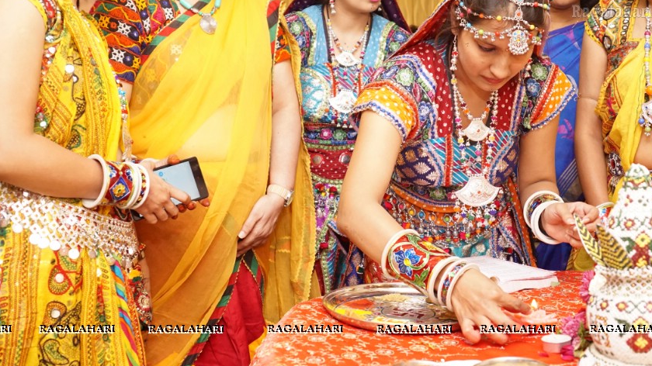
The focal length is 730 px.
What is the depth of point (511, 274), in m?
1.604
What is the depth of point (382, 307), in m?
1.438
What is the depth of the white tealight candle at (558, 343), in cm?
118.1
